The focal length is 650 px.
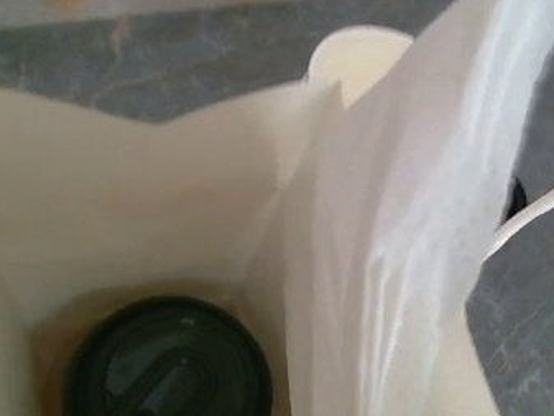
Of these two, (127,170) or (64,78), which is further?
(64,78)

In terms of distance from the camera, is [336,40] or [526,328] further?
[526,328]

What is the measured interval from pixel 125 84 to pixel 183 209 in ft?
0.95

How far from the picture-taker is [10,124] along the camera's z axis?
17.1 cm

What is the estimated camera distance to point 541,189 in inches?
21.18

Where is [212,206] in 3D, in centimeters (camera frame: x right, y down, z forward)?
(-2.2, -0.1, 23.5)

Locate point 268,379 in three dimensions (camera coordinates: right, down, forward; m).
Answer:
(-0.003, 0.078, 0.298)

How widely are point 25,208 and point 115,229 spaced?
0.04 meters

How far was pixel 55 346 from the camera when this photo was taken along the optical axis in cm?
31.0

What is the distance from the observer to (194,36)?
528 millimetres

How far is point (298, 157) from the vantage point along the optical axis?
8.59 inches

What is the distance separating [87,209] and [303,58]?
36.2cm

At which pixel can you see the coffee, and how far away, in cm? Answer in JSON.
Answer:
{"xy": [166, 393], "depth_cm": 28.2}

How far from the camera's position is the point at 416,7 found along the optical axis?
602 mm

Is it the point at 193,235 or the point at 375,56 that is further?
the point at 375,56

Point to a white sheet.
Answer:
(426, 232)

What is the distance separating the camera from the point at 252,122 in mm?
191

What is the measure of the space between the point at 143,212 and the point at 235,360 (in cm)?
10.2

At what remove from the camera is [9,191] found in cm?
19.4
